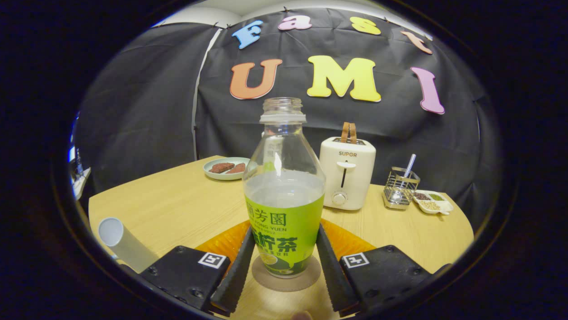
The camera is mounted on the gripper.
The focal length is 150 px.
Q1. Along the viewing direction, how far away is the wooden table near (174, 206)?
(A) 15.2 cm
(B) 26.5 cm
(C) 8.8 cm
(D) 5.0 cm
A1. B

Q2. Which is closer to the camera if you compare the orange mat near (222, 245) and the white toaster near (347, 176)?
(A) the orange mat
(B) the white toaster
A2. A

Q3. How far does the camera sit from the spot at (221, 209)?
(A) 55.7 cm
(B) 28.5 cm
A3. B

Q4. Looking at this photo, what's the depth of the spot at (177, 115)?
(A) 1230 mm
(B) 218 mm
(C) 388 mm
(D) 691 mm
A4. D

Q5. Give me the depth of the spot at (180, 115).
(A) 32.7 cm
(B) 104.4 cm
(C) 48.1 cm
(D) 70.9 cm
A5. D

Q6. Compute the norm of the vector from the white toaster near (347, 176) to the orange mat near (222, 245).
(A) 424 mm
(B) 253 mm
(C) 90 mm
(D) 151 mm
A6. B

